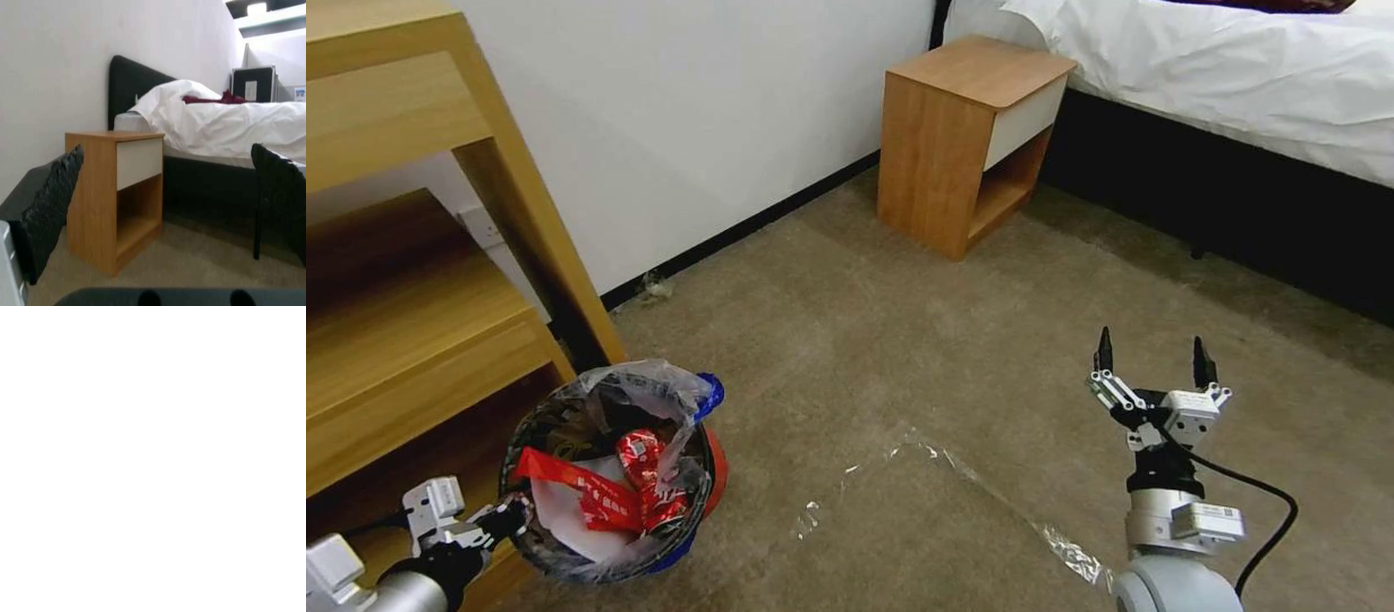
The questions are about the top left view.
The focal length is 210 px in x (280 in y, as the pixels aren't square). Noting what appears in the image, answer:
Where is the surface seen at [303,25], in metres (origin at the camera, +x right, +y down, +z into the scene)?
(3.290, -2.101, 4.537)

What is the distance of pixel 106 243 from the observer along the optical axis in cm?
84.9

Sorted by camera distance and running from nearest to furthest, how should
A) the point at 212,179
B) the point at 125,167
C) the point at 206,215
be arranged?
the point at 125,167, the point at 212,179, the point at 206,215

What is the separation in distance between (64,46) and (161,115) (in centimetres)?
61.9

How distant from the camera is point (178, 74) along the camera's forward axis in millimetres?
2291

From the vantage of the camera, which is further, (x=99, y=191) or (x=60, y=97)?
(x=60, y=97)

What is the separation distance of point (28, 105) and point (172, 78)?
4.595 feet

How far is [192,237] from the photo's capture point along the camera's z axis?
1.152m

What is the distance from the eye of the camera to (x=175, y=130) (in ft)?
3.735

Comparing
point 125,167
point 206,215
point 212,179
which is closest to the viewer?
point 125,167

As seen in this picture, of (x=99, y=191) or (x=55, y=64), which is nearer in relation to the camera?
(x=99, y=191)

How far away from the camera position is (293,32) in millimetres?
4541

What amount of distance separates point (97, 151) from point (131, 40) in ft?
3.317

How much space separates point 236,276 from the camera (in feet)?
2.899

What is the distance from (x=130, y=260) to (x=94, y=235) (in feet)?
0.604

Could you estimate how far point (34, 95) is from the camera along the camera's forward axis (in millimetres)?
1036

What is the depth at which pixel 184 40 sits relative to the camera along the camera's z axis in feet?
7.815

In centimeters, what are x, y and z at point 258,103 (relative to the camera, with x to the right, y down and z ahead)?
(51.3, -18.0, 101.5)

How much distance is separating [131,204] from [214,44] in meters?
2.732

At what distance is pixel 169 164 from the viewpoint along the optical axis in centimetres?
118.2

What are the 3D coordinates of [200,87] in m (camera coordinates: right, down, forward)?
(0.347, -0.358, 1.513)

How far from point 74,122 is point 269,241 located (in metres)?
1.220

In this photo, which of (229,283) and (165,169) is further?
(165,169)
